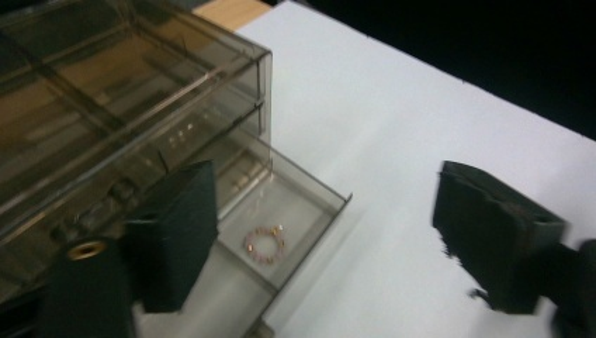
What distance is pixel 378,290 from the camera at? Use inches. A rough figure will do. 8 inches.
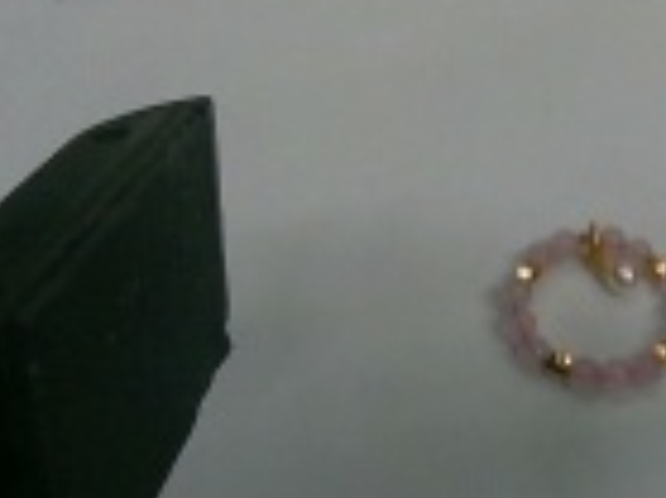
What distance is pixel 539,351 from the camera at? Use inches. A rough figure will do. 6 inches.
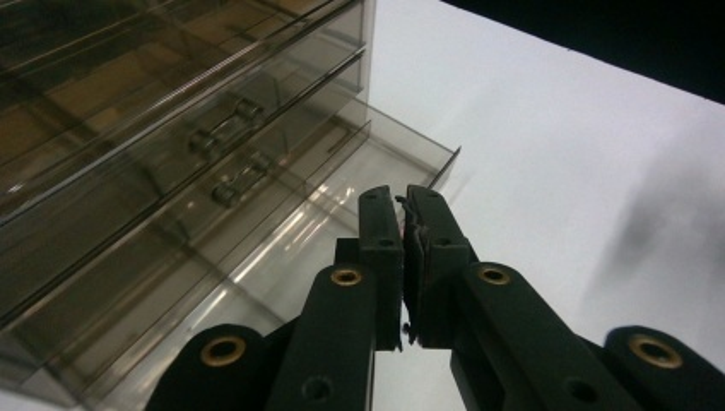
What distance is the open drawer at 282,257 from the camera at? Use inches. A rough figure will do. 9 inches.
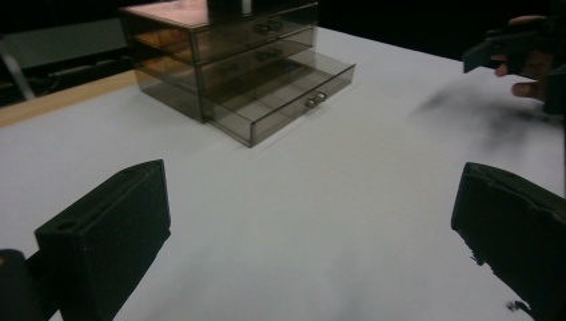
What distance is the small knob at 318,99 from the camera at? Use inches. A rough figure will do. 15 inches.
